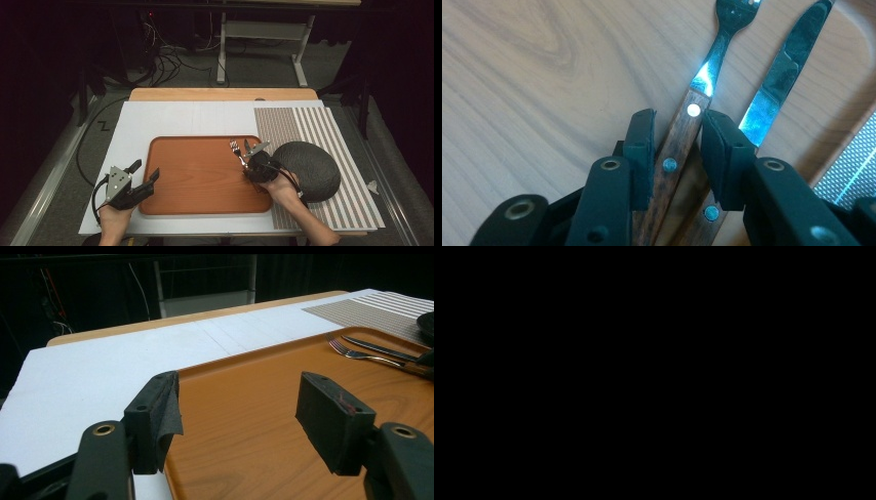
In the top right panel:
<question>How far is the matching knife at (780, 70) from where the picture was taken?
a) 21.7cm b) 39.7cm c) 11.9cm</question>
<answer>c</answer>
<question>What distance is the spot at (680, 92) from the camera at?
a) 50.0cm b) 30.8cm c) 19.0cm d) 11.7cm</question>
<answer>d</answer>
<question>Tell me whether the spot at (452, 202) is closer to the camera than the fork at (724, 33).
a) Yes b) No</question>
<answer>a</answer>
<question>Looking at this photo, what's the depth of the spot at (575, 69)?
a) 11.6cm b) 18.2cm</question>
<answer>a</answer>
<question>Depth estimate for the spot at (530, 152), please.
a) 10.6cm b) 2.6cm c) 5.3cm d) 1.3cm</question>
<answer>a</answer>
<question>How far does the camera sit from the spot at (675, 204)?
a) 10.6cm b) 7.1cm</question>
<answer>a</answer>
